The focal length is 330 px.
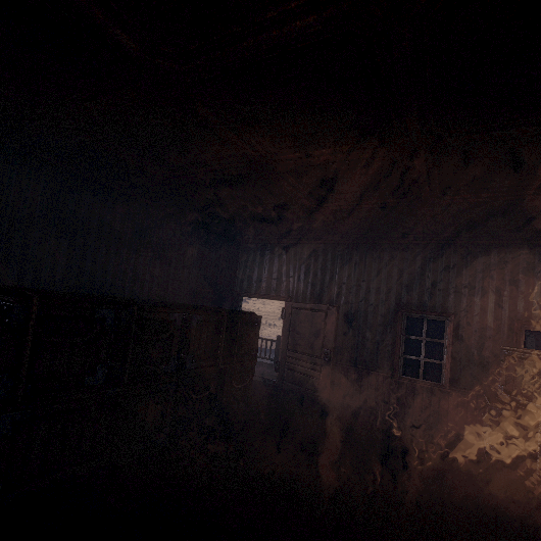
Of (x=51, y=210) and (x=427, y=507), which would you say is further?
(x=51, y=210)

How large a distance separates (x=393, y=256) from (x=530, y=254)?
239 centimetres

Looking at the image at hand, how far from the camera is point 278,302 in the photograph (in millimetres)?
22116

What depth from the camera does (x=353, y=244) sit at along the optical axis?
8104 millimetres

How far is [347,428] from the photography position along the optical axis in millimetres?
5870

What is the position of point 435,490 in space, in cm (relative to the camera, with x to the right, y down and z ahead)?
(199, 269, 405)

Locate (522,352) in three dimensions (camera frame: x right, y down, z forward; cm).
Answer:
(390, 129, 533)

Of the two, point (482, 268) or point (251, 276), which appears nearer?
point (482, 268)

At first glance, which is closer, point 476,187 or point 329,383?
point 476,187

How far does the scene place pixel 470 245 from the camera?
7.00 metres

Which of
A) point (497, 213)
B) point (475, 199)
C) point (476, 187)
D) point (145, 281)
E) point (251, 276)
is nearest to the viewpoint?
point (476, 187)

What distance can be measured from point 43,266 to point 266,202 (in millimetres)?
3933

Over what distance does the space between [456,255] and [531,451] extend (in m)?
3.62

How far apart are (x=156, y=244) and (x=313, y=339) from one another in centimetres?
415

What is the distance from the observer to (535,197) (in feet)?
16.1

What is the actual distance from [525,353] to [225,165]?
5417 mm

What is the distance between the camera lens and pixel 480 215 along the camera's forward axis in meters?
5.85

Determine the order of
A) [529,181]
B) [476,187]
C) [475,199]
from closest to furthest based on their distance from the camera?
[529,181]
[476,187]
[475,199]

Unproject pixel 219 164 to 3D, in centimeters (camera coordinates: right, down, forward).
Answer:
(-76, -155, 480)

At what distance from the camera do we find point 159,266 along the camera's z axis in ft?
22.7

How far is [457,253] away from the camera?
278 inches

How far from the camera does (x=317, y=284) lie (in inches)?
329

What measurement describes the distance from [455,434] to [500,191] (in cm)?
454
